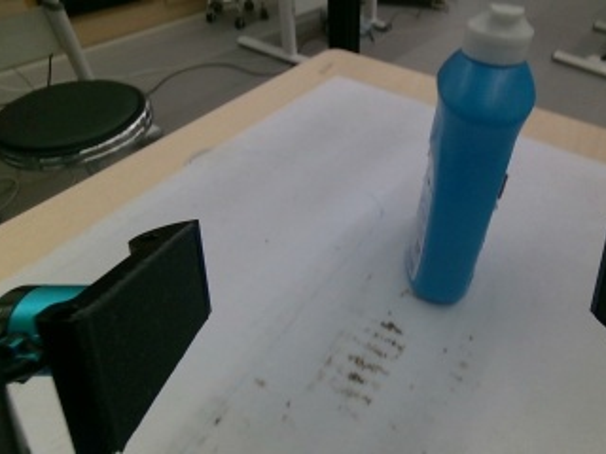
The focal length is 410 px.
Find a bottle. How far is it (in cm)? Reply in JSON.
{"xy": [485, 80], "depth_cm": 20.0}
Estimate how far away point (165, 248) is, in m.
0.076
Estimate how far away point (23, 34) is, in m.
1.356
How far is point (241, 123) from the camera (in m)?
0.511
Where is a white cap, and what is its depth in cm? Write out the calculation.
Position in the image: (499, 34)
Endpoints: (469, 29), (531, 39)
Size in the image = sqrt((531 - 469)^2 + (39 - 29)^2) = 63 px
True size ≈ 2.9 cm
Depth = focal length * true size / size in the image = 410 * 2.9 / 63 = 18.9 cm
